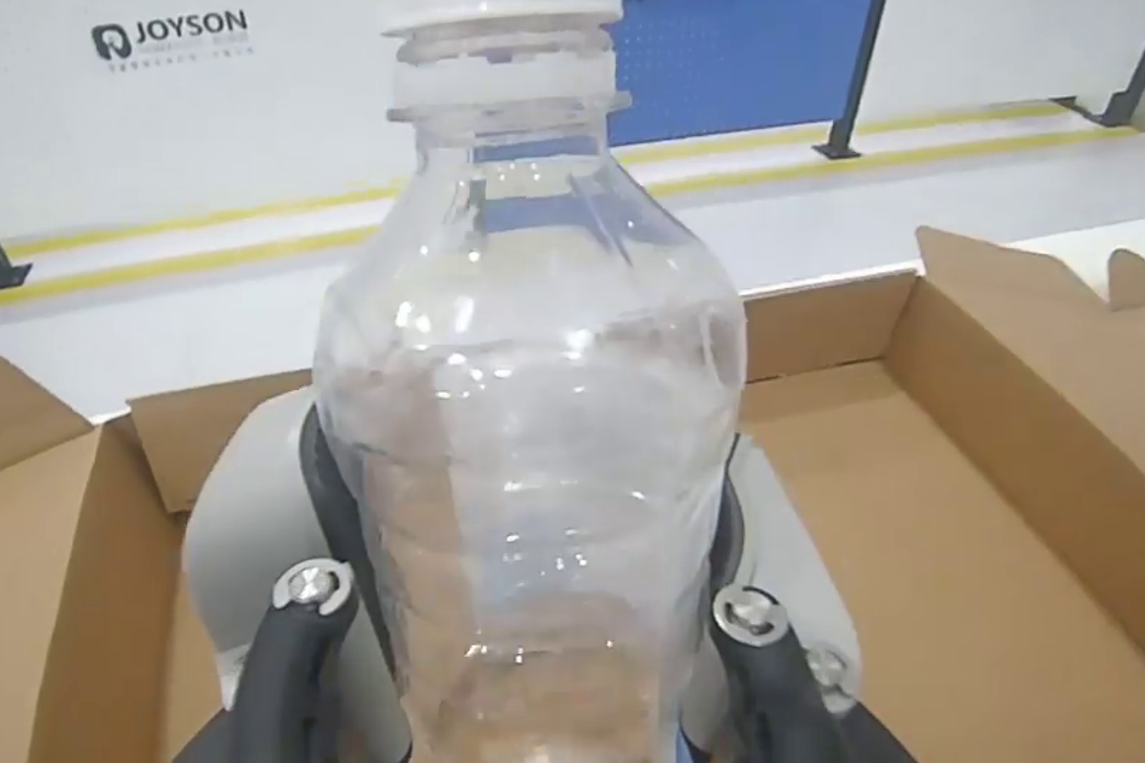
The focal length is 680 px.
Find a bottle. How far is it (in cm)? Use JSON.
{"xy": [531, 457], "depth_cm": 9.1}
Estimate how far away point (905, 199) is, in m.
2.30
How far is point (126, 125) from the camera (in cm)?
196.5
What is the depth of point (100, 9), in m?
1.74
